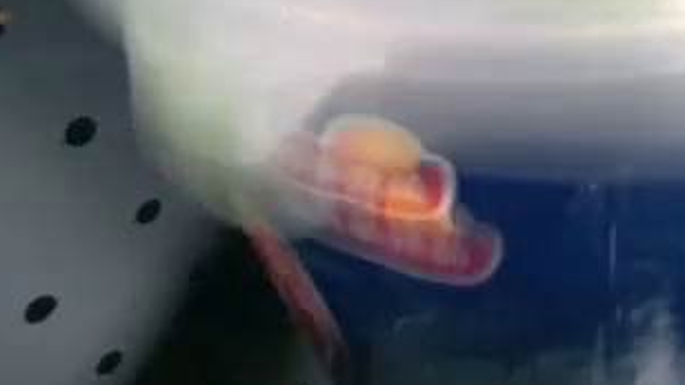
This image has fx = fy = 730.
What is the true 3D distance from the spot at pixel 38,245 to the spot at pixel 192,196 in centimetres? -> 2.9 centimeters
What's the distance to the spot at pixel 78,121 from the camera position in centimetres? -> 12.3 centimeters
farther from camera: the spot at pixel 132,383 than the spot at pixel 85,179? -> yes
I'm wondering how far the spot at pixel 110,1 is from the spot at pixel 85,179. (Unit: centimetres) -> 3.1 centimeters
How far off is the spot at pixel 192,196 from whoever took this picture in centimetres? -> 15.0 centimeters
